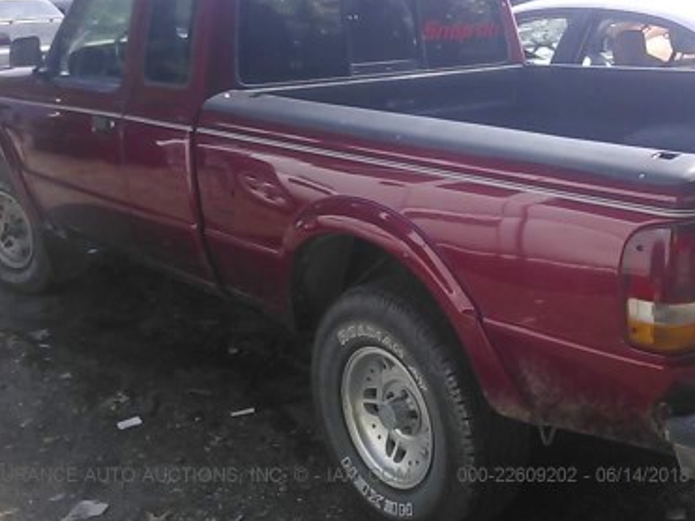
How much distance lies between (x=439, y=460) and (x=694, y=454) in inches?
37.4

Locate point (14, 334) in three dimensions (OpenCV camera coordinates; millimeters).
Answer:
(-1805, 402, 5368)

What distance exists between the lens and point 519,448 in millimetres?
3051

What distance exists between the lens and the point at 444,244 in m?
2.82

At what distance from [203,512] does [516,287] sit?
1613 millimetres

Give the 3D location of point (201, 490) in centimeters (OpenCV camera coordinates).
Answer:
(-56, 88, 372)

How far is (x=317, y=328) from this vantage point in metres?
3.64

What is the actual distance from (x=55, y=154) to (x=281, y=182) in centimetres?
208

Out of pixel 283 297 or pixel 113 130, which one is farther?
pixel 113 130

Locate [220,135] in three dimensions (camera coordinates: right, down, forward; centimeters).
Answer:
(-50, -49, 378)

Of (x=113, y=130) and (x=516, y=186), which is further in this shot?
(x=113, y=130)

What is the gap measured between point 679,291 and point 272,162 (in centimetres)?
171

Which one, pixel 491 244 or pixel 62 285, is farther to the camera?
pixel 62 285

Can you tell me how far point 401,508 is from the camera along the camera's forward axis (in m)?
3.26

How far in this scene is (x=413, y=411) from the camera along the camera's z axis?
325cm

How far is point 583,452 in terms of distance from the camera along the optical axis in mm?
3749

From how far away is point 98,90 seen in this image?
4.63 metres

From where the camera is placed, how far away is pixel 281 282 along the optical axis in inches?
145

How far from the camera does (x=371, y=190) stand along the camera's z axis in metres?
3.07

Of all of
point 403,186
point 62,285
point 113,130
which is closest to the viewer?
point 403,186

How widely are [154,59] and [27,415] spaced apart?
67.0 inches

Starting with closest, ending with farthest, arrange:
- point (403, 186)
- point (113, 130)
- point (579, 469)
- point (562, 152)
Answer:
point (562, 152)
point (403, 186)
point (579, 469)
point (113, 130)

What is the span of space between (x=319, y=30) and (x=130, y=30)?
3.05 feet
